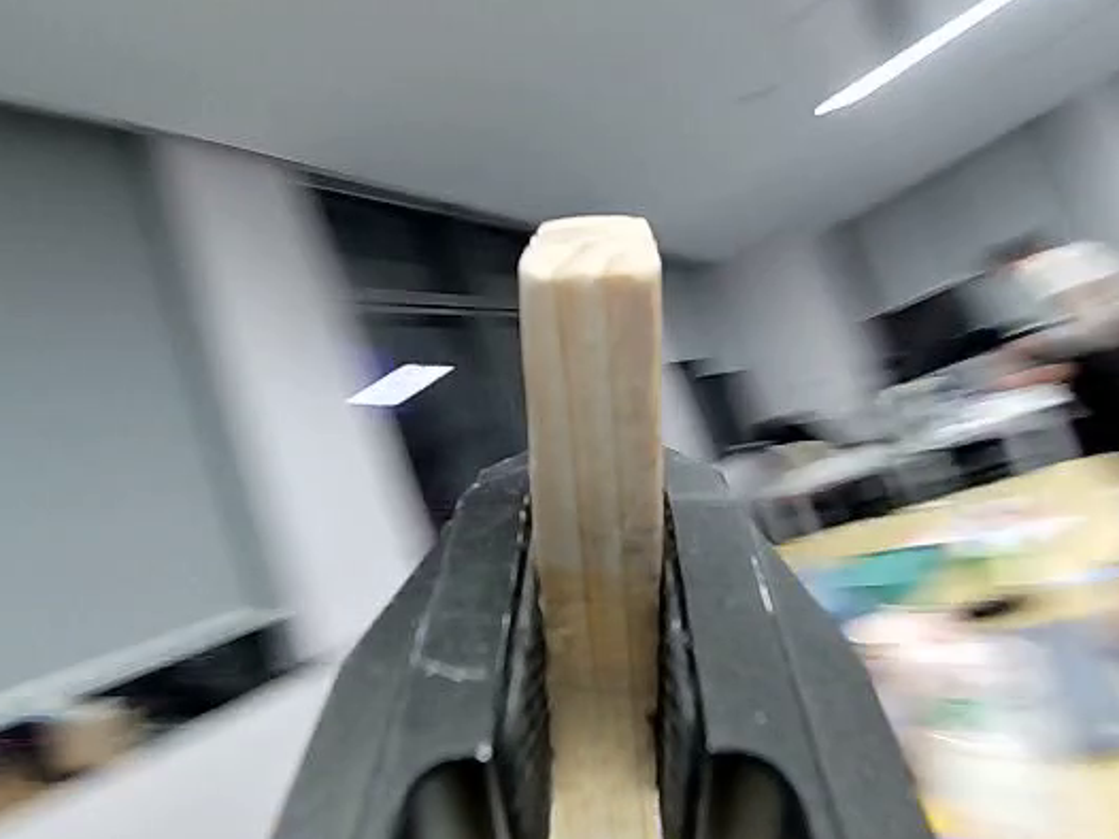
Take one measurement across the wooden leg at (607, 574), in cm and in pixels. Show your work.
True size ≈ 1.4 cm
Edges: (536, 576), (660, 574)
Apparent size = √((660 - 536)² + (576 - 574)²) = 124 px
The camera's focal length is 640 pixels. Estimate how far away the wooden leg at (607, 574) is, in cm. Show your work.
Distance = focal length × true size / apparent size = 640 × 1.4 / 124 = 7.2 cm
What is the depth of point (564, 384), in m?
0.066
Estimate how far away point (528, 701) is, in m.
0.064
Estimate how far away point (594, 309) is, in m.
0.065
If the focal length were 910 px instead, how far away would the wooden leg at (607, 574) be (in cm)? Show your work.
Distance = focal length × true size / apparent size = 910 × 1.4 / 124 = 10.3 cm
